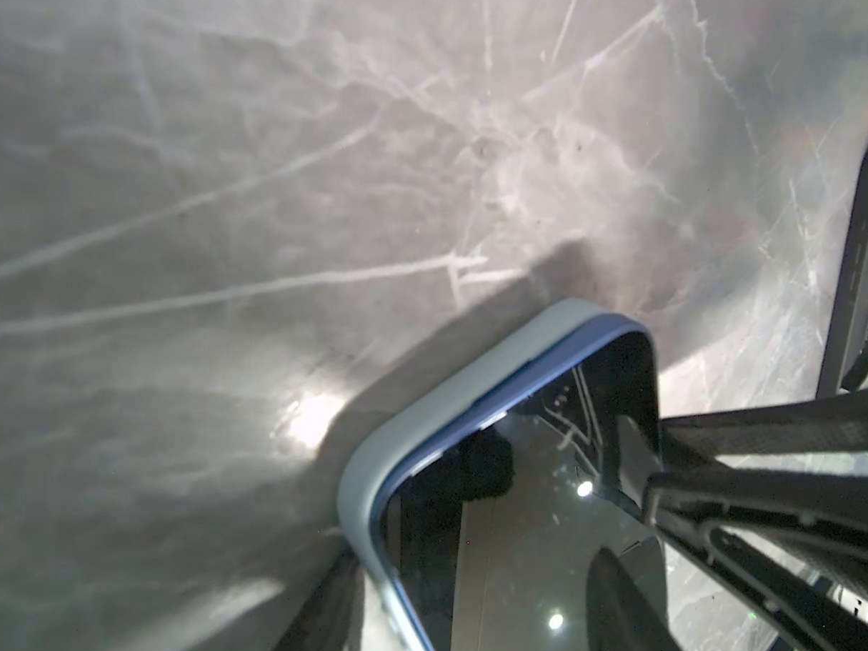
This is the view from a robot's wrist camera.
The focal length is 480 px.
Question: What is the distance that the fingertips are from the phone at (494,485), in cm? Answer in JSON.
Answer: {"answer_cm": 1.7}

